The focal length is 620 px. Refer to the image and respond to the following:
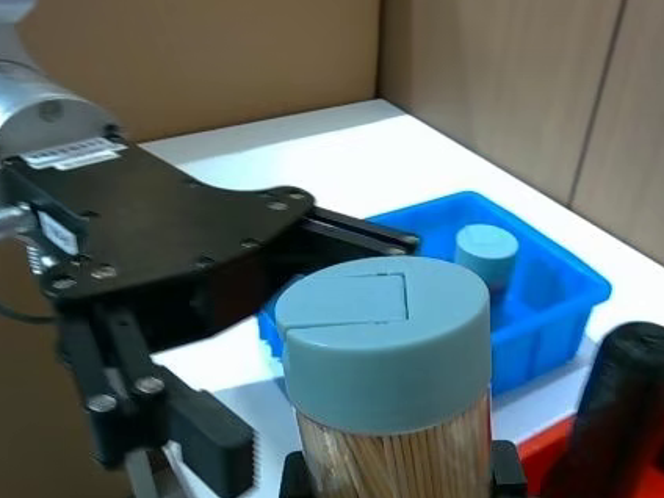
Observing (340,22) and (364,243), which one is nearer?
(364,243)

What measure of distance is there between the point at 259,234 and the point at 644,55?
52.5 cm

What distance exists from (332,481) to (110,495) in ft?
3.455

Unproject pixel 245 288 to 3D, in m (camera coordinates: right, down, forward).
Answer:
(-0.025, 0.012, 0.185)

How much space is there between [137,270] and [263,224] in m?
0.041

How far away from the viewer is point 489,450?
138 mm

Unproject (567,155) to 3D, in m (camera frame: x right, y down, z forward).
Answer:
(0.264, -0.105, 0.674)

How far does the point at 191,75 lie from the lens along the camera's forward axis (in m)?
0.786

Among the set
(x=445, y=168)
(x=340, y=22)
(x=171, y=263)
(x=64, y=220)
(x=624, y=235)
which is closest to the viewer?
(x=171, y=263)

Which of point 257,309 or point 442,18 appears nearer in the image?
point 257,309

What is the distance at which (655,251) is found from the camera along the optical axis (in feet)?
1.989

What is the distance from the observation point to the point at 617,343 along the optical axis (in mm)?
266

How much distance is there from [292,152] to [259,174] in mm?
68

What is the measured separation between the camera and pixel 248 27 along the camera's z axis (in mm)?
790

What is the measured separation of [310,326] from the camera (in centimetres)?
12.6

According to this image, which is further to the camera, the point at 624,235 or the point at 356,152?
the point at 356,152

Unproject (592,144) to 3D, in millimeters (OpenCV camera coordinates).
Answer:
(279, -112, 641)

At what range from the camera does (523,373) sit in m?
0.455

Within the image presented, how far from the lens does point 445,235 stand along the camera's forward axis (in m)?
0.572

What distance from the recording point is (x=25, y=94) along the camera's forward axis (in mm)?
220

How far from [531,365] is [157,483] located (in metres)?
0.795

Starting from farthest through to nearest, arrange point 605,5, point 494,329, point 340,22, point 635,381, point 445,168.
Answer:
point 340,22
point 445,168
point 605,5
point 494,329
point 635,381
